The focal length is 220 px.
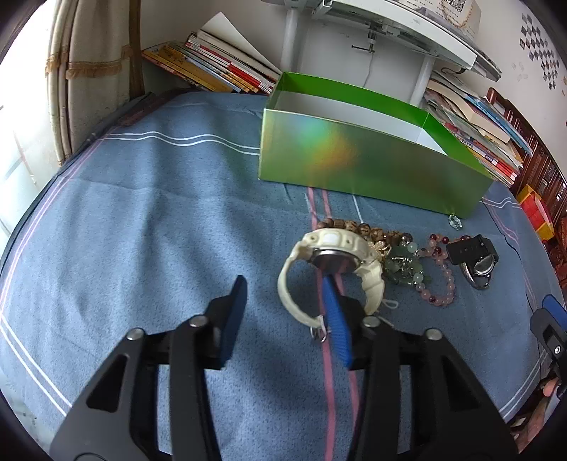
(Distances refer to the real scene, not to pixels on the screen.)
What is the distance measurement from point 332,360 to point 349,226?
0.104 m

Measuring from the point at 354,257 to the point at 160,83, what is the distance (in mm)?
509

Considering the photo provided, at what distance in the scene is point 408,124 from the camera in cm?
31.8

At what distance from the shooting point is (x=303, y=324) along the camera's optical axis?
0.402ft

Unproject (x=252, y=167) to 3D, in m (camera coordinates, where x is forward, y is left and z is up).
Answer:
(0.215, 0.031, 0.059)

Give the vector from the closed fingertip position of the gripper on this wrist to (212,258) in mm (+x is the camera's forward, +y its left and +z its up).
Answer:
(14, 48, 12)

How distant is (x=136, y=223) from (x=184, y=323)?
0.122 meters

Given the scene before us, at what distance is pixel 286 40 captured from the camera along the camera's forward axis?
1.139ft

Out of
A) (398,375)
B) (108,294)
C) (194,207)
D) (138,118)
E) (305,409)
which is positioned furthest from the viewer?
(138,118)

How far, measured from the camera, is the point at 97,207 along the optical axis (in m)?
0.157

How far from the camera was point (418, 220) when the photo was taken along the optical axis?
0.201m

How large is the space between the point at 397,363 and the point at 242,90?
0.460 m

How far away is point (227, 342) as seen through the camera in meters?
0.073

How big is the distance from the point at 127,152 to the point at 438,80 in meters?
0.630

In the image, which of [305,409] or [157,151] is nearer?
[305,409]

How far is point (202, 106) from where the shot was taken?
1.031ft

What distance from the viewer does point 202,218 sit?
164 mm

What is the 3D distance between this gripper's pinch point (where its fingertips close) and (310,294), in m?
0.023

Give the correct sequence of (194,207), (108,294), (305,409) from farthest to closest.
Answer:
(194,207) → (108,294) → (305,409)

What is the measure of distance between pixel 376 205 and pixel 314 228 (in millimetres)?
79

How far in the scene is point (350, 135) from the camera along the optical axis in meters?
0.160

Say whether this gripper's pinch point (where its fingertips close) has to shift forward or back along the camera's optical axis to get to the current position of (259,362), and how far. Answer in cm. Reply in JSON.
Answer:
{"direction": "back", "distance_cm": 2.7}

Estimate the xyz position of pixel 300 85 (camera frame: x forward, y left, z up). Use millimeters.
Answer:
(294, -28, 220)

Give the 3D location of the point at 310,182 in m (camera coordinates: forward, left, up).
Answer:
(0.202, -0.025, 0.040)

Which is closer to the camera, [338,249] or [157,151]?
[338,249]

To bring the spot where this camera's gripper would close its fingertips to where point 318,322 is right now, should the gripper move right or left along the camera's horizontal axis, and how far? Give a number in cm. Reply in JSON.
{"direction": "right", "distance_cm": 2.0}

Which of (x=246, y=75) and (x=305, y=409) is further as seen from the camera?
(x=246, y=75)
